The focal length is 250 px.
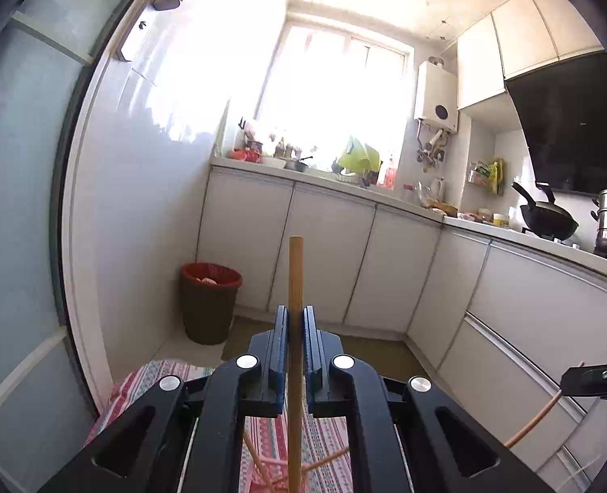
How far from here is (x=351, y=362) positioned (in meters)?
0.080

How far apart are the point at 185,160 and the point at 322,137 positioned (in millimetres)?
1153

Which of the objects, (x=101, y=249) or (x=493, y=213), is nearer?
(x=101, y=249)

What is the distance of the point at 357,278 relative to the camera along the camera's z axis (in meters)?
1.226

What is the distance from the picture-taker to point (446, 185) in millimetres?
1593

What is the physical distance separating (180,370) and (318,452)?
1.126ft

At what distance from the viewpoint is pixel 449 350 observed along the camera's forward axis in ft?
3.007

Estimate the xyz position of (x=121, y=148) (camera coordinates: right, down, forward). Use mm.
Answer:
(-392, -218, 403)

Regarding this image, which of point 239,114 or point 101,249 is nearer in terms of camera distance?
point 101,249

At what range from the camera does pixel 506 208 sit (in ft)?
3.962

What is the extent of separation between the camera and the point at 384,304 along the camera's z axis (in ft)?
4.156

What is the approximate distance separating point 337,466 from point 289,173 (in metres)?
1.069

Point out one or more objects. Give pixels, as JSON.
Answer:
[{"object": "wooden chopstick", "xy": [295, 273]}, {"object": "pink perforated holder", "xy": [275, 487]}]

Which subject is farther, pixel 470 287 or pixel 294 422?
pixel 470 287

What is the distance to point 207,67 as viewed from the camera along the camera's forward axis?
2.150 feet

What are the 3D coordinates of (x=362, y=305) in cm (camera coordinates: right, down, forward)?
(31.0, 30.8, 126.3)

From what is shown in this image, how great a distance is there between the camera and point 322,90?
5.331ft

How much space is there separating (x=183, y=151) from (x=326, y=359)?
2.832 ft
